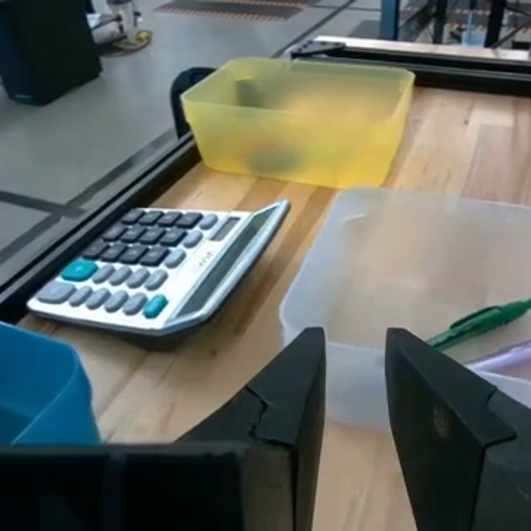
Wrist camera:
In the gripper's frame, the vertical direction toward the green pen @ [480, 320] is down.
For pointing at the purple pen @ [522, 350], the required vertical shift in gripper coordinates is down.
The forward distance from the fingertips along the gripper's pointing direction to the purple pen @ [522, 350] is 0.13 metres.
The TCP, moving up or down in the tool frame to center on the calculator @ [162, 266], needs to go 0.05 metres down.
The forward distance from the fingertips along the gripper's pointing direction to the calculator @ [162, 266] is 0.19 metres.
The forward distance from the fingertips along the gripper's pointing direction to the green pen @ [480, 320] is 0.15 metres.
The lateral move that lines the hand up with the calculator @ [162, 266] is 0.11 metres to the left.
